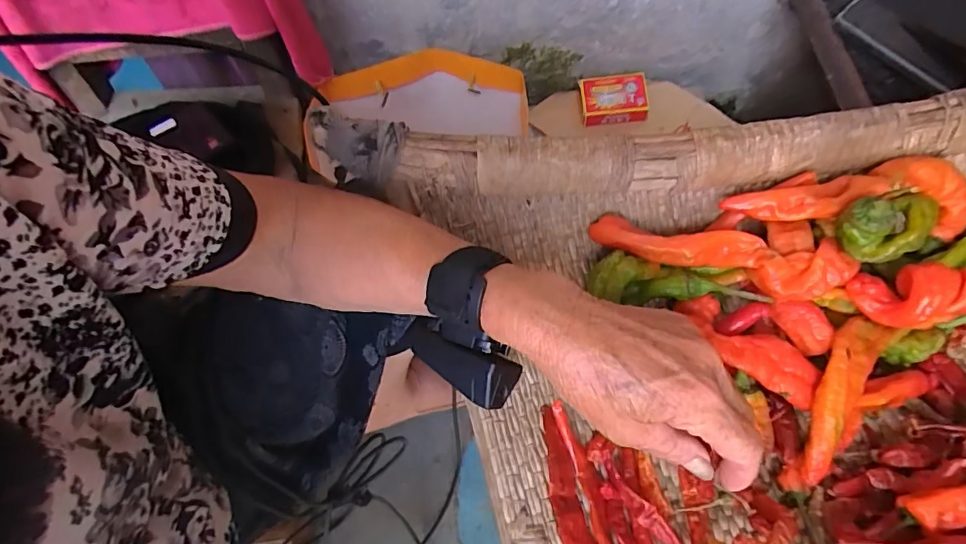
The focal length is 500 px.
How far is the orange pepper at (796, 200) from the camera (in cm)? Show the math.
Edges: (722, 209), (889, 179)
True span ≈ 11.6 cm
Apparent span = √((889 - 722)² + (209 - 179)²) = 170 px
Distance = focal length · true span / apparent span = 500 · 11.6 / 170 = 34.1 cm
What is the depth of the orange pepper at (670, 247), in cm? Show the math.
Edges: (587, 231), (775, 256)
True span ≈ 13.2 cm
Apparent span = √((775 - 587)² + (256 - 231)²) = 190 px
Distance = focal length · true span / apparent span = 500 · 13.2 / 190 = 34.7 cm
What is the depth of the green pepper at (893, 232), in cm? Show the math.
Edges: (834, 233), (937, 221)
True span ≈ 6.6 cm
Apparent span = √((937 - 834)² + (233 - 221)²) = 104 px
Distance = focal length · true span / apparent span = 500 · 6.6 / 104 = 31.7 cm
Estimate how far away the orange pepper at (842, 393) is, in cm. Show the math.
Edges: (878, 324), (786, 489)
True span ≈ 12.2 cm
Apparent span = √((878 - 786)² + (489 - 324)²) = 189 px
Distance = focal length · true span / apparent span = 500 · 12.2 / 189 = 32.3 cm
